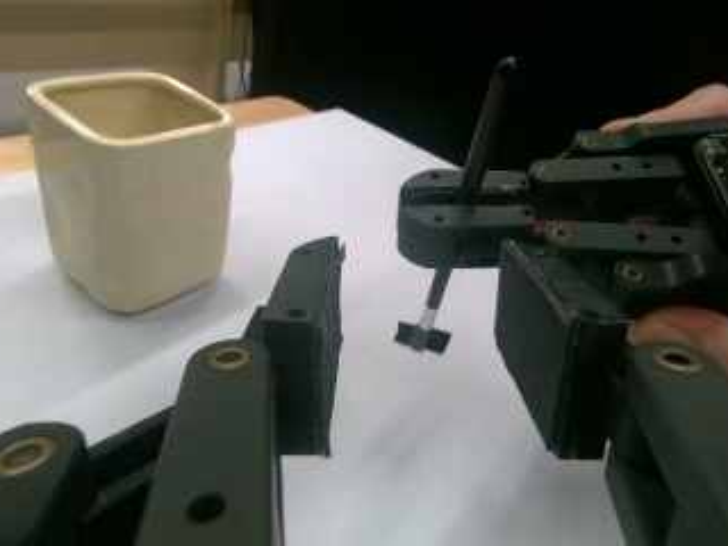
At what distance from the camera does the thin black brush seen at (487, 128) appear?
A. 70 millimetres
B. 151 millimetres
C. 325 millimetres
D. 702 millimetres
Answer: B
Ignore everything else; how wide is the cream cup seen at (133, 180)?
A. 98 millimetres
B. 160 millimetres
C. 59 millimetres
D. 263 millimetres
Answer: A
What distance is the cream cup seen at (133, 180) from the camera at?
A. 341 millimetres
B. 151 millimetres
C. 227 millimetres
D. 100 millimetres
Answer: C
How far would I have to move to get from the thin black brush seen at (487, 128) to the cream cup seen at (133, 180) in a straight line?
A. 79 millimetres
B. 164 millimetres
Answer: B
